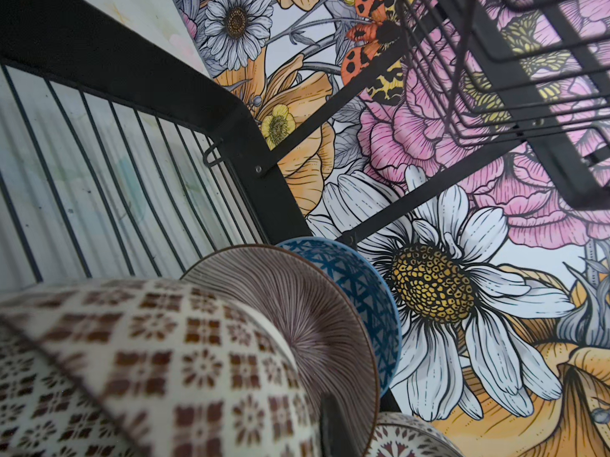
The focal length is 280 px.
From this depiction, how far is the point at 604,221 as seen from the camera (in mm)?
277

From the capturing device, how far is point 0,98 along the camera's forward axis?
15.1 cm

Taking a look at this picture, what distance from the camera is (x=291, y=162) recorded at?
0.415 meters

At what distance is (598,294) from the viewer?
0.278 metres

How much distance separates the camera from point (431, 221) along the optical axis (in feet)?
1.114

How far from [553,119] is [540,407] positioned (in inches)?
11.69

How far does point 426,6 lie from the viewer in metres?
0.202

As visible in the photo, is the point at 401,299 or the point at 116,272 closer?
the point at 116,272

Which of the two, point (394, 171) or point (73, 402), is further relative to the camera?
point (394, 171)

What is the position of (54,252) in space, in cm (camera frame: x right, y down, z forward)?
(-12.5, 1.2, 14.1)

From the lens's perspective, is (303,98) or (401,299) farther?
(303,98)

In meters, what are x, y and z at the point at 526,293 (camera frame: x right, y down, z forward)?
(0.242, 0.067, 0.302)

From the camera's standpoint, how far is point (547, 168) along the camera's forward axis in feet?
0.581

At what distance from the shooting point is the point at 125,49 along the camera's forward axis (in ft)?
0.590

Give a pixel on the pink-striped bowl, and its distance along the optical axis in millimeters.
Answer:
[303, 314], 141 millimeters

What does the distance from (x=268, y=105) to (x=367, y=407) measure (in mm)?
405

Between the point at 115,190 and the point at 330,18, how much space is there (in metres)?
0.343

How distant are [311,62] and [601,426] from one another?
0.517 meters
